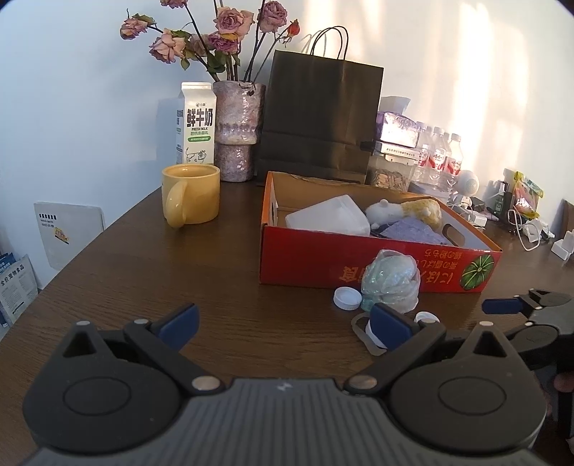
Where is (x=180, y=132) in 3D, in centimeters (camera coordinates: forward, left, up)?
(51.1, 22.3, 22.8)

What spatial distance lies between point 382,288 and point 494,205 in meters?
0.806

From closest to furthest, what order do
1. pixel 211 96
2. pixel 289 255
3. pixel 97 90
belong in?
pixel 289 255
pixel 211 96
pixel 97 90

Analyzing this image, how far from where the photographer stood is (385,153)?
1.777ft

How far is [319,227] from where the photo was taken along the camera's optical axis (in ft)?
0.971

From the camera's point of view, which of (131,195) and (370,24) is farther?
(131,195)

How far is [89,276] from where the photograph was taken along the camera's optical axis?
252 millimetres

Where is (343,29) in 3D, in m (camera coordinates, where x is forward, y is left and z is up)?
(0.532, -0.155, 0.551)

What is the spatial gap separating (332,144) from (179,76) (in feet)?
1.500

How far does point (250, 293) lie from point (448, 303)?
245 mm

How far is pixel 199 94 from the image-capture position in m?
0.484

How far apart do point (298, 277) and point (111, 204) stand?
0.780 meters

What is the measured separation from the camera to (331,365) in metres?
0.201

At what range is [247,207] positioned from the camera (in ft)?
1.606

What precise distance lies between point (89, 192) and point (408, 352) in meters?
0.999

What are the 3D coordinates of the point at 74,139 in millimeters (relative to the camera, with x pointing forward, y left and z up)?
(653, 718, 340)

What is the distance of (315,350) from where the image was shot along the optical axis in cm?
21.5

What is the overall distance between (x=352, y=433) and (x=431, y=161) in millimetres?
761

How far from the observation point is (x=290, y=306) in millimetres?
264

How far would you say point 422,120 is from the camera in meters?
0.638

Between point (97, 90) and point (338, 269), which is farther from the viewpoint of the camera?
point (97, 90)

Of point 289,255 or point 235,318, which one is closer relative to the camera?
point 235,318

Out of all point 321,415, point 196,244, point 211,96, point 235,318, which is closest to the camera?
point 321,415
